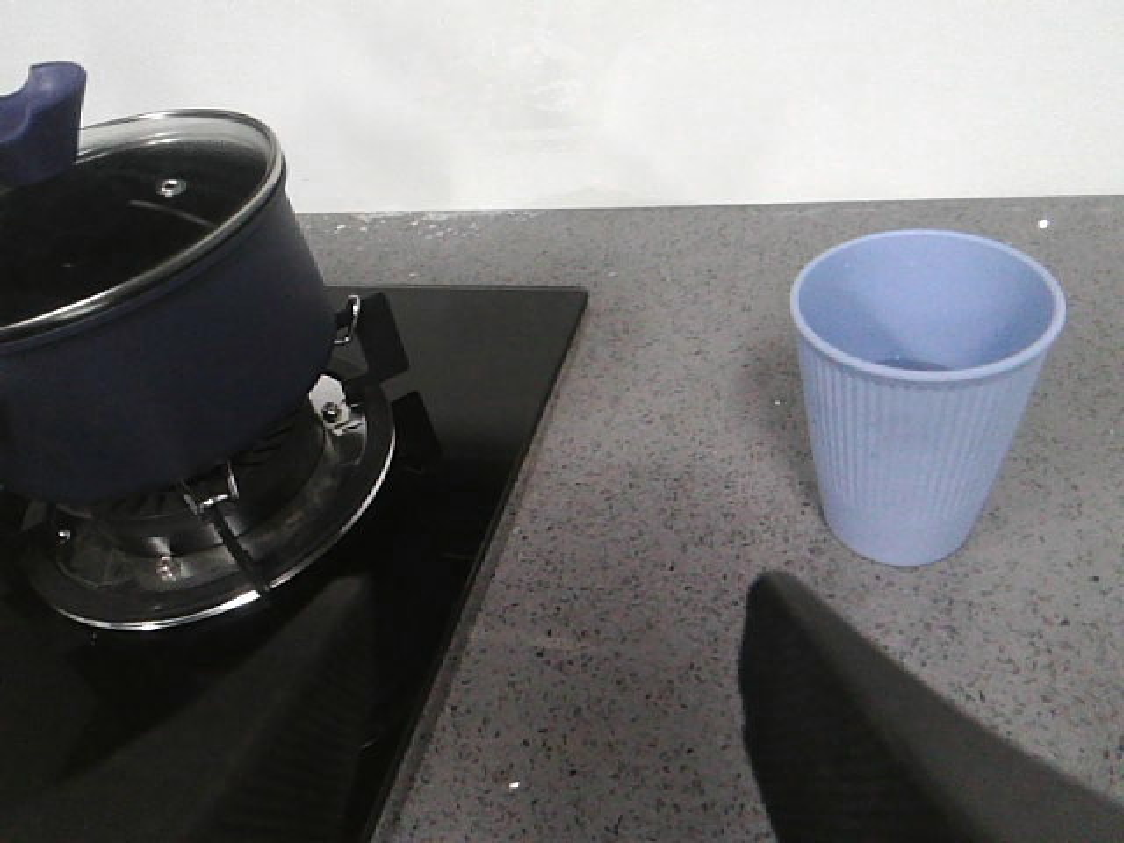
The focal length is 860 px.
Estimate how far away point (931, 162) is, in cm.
51.0
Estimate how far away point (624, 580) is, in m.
0.350
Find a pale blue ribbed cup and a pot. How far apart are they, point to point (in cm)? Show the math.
Pale blue ribbed cup: at (926, 329), depth ~ 32.7 cm
Pot: at (169, 320), depth ~ 29.7 cm
Difference across the image ~ 27.1 cm
Depth difference = 32.7 - 29.7 = 3.0 cm
Straight-line distance = sqrt(difference across the image**2 + depth difference**2) = sqrt(27.1**2 + 3.0**2) = 27.3 cm
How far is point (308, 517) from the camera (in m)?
0.385
